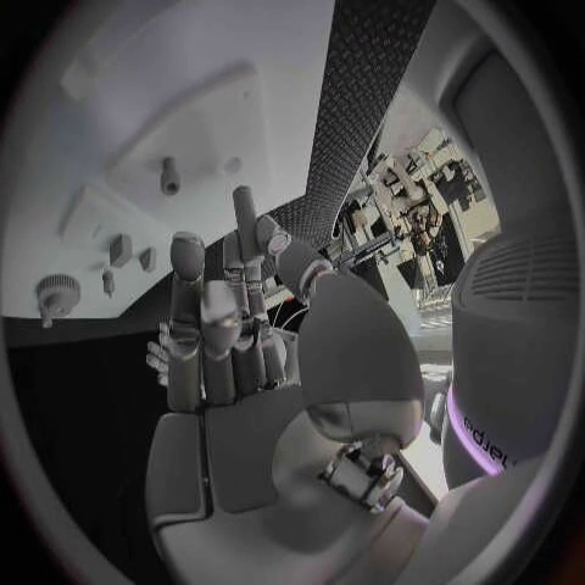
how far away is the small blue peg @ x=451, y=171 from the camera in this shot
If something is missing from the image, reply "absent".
absent

depth check: point x=160, y=235 beyond point x=406, y=189?
no

What depth would a depth sensor at the camera report for point x=349, y=121?
5.2 inches

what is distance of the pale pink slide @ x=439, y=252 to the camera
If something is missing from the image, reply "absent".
absent

Give the depth of the short peg @ x=170, y=177 relative to the camera. If something is missing from the image, reply "absent".
3.0 inches

